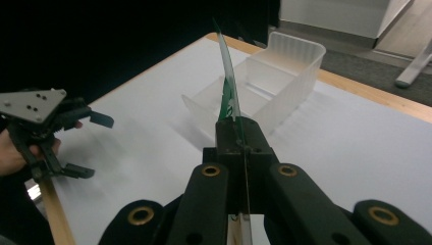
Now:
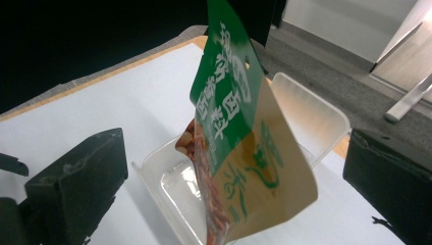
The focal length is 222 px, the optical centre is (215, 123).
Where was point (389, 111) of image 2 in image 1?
[399, 78]
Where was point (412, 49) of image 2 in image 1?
[412, 19]
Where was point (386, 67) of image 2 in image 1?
[389, 41]
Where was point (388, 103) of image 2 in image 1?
[397, 72]
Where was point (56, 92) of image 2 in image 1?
hidden
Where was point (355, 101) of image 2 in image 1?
[363, 76]
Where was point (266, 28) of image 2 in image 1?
[265, 28]
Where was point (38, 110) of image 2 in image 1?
[102, 100]
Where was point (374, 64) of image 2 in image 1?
[375, 40]
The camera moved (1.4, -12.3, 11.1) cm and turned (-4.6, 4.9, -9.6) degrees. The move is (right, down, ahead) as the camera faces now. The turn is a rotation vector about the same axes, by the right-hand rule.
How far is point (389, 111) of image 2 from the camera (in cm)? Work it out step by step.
Same point in image 1: (399, 78)
Lens distortion: small
Without the rotation = (399, 78) rotated by (4.6, -4.9, 9.6) degrees = (377, 91)
Shift in y = 91 - 111 = -20 px
Pixels from centre = 91 - 123 = -32 px
Depth = (focal length * move down - pixels from centre * move ahead) / shift = (222 * (-12.3) - (-32) * 11.1) / (-20) = (-2730.6 - (-355.2)) / (-20) = -2375.4 / (-20) = 118.8 cm
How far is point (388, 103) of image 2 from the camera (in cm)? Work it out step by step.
Same point in image 1: (397, 72)
Lens distortion: small
Without the rotation = (397, 72) rotated by (4.6, -4.9, 9.6) degrees = (377, 85)
Shift in y = 85 - 103 = -18 px
Pixels from centre = 85 - 123 = -38 px
Depth = (focal length * move down - pixels from centre * move ahead) / shift = (222 * (-12.3) - (-38) * 11.1) / (-18) = (-2730.6 - (-421.8)) / (-18) = -2308.8 / (-18) = 128.3 cm
